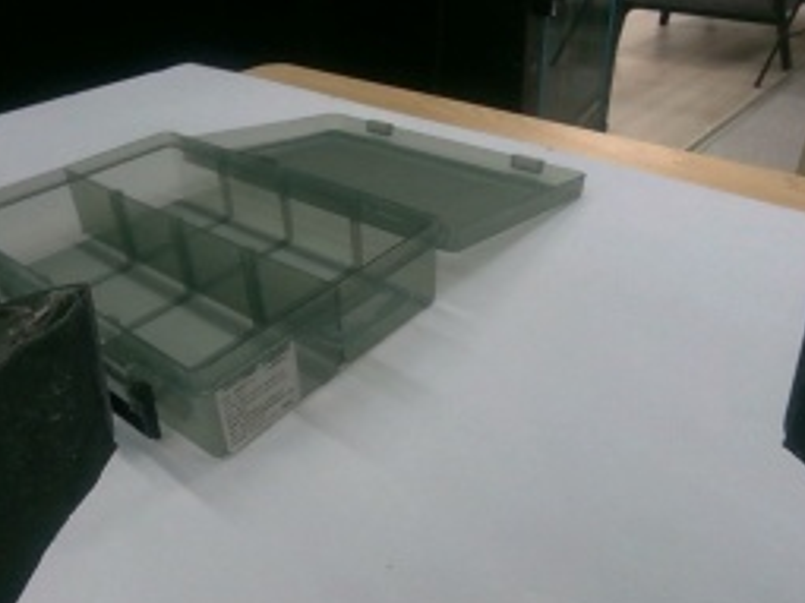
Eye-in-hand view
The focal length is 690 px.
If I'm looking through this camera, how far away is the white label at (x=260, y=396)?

That's 9.3 inches.

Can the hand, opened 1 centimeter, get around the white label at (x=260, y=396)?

No.

